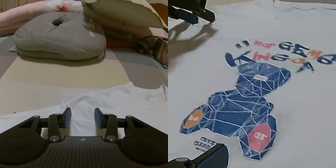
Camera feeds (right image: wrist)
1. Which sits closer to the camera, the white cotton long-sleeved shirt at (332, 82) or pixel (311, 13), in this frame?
the white cotton long-sleeved shirt at (332, 82)
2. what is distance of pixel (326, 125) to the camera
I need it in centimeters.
18.5 centimeters
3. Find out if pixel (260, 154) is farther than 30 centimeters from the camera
no
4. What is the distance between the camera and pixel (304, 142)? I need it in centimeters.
17.8 centimeters
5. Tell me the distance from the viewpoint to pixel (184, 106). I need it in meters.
0.247 meters
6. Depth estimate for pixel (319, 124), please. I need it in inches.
7.4 inches
